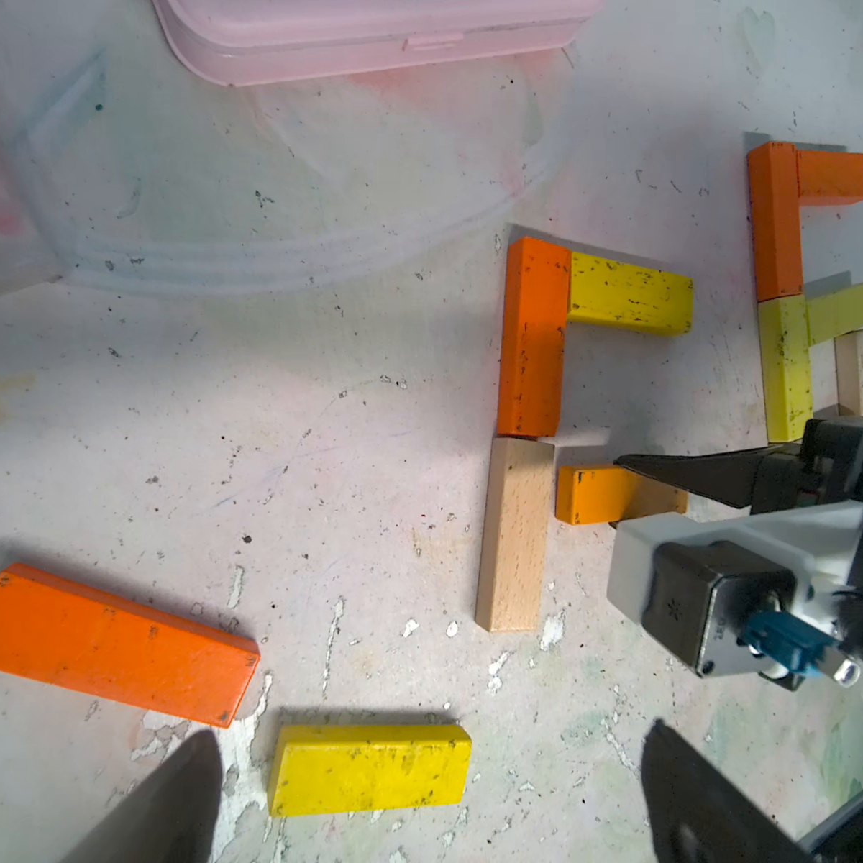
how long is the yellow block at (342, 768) I make the yellow block at (342, 768) about 3.5 inches.
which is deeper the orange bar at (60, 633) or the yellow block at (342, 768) The yellow block is further.
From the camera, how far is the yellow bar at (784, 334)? I'd estimate 12.4 inches.
